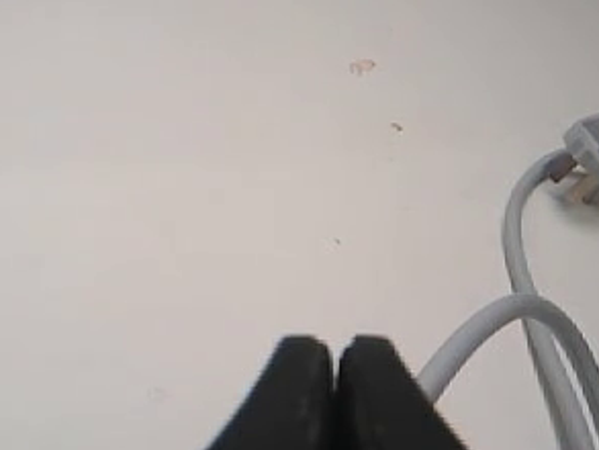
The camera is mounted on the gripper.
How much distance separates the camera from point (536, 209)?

0.46 m

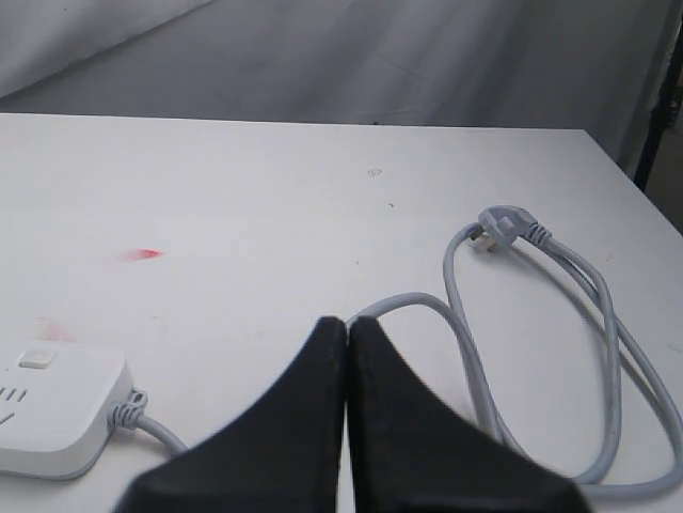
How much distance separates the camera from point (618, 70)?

0.92 m

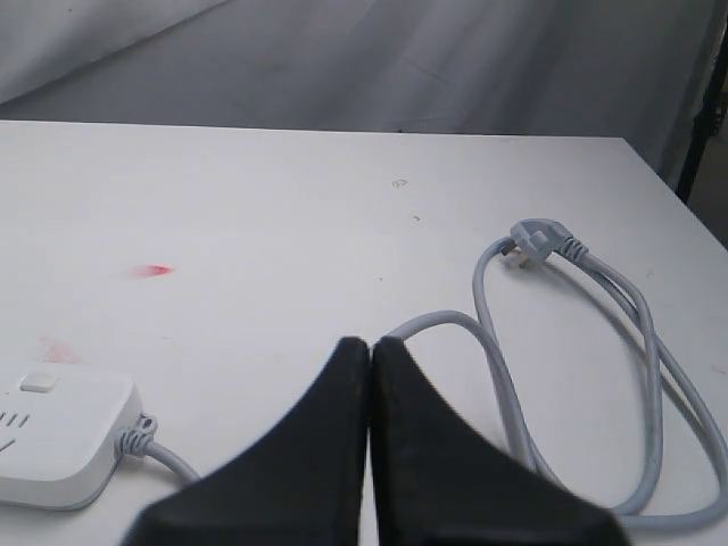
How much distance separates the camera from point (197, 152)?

0.62 m

